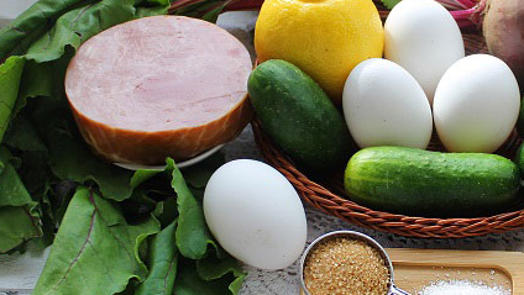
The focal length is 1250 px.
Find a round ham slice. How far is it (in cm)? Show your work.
Position in the image: (158, 90)
Edge pixels: (69, 100), (247, 75)
Size in the image = sqrt((247 - 69)**2 + (100 - 75)**2) = 180 px
Real size ~ 9.1 cm
Depth = focal length * real size / size in the image = 1250 * 9.1 / 180 = 63.2 cm
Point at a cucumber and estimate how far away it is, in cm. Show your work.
Position in the image: (431, 182)
Edge pixels: (345, 177), (519, 188)
Size in the image = sqrt((519 - 345)**2 + (188 - 177)**2) = 174 px
Real size ~ 8.4 cm
Depth = focal length * real size / size in the image = 1250 * 8.4 / 174 = 60.3 cm
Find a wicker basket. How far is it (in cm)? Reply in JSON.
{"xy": [404, 222], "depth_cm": 59.4}
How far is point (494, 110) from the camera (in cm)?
61.4
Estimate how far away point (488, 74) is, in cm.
61.4
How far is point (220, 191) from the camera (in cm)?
58.8
